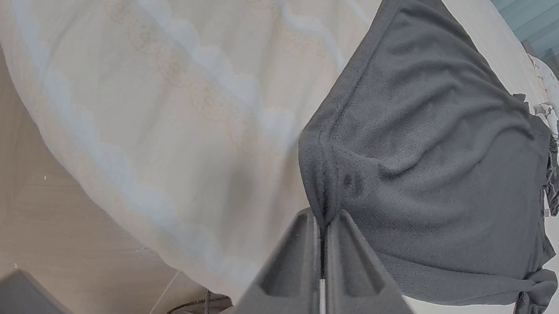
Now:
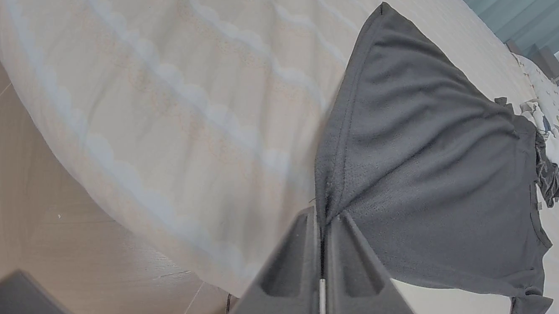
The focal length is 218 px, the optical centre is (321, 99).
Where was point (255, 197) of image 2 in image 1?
[243, 168]
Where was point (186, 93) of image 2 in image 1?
[171, 28]
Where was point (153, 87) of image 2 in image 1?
[131, 18]
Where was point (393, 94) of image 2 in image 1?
[420, 65]
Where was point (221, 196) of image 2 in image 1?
[198, 162]
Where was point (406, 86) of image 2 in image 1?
[433, 59]
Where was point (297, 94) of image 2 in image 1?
[311, 46]
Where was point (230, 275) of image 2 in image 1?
[202, 267]
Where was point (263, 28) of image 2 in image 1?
out of view
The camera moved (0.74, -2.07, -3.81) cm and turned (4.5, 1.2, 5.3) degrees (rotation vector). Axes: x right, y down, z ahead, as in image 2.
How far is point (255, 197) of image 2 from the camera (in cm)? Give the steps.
Same point in image 1: (243, 168)
Lens distortion: too large to triangulate
Depth by eye ≈ 14.1 cm
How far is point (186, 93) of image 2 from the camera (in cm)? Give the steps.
Same point in image 1: (171, 28)
Lens distortion: too large to triangulate
Depth by eye ≈ 15.1 cm
